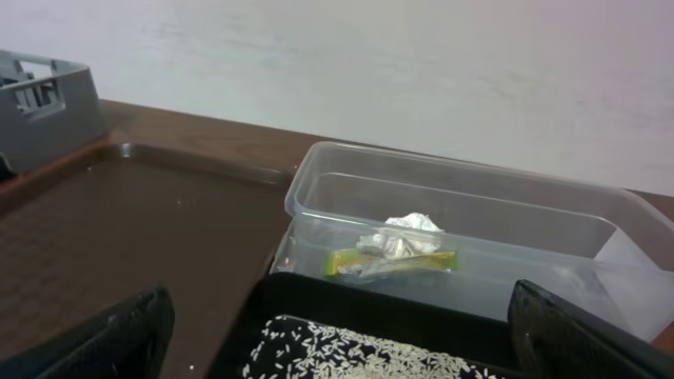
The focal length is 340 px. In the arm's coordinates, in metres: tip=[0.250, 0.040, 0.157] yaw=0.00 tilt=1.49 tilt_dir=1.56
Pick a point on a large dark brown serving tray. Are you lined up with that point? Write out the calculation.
Large dark brown serving tray: pixel (141, 217)
Going straight down, the gripper lands: below the picture
Gap right in the picture ≈ -0.199 m
Gap up in the picture ≈ 0.242 m
Picture right, in the arm's axes = (cos(yaw), sin(yaw)) = (cos(0.00), sin(0.00)) = (1.000, 0.000)
Picture up, in the arm's axes = (-sin(yaw), cos(yaw)) = (0.000, 1.000)
Move = gap right × picture right + gap up × picture up = -0.199 × (1.000, 0.000) + 0.242 × (0.000, 1.000) = (-0.199, 0.242) m
Goal = tip + move = (0.250, 0.040) + (-0.199, 0.242) = (0.051, 0.282) m
Length of the move = √((-0.199)² + 0.242²) = 0.313 m
Lined up (within 0.02 m)? 0.313 ≥ 0.02, so no
